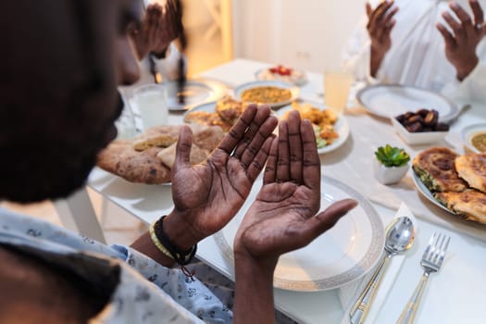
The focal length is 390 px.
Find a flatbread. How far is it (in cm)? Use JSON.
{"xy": [133, 163], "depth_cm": 68.2}
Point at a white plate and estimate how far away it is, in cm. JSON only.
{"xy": [328, 248], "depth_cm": 57.0}
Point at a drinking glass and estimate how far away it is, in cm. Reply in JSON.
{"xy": [126, 119], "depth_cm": 83.9}
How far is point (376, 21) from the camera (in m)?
1.044
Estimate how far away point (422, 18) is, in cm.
115.9
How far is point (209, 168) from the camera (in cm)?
62.5
